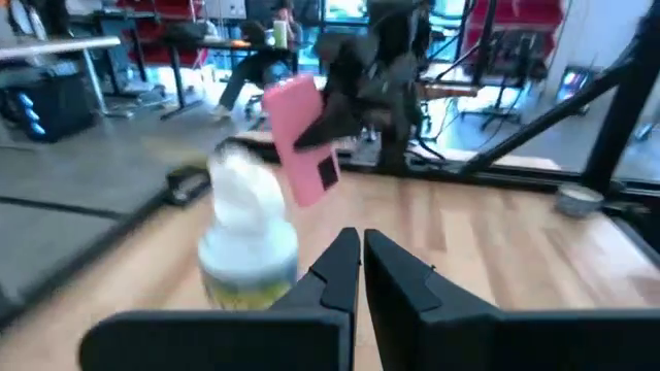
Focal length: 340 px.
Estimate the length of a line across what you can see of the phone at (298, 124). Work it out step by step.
Actual span ≈ 14.3 cm
Endpoints: (286, 83), (321, 197)
Span in the image = √((321 − 286)² + (197 − 83)²) = 119 px
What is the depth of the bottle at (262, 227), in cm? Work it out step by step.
Actual span ≈ 5.3 cm
Endpoints: (210, 227), (293, 227)
Span in the image = 293 − 210 = 83 px
Depth = focal length × actual span / span in the image = 340 × 5.3 / 83 = 21.7 cm
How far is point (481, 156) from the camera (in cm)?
62.4
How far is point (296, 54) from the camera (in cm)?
317.8
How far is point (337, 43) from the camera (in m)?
0.366
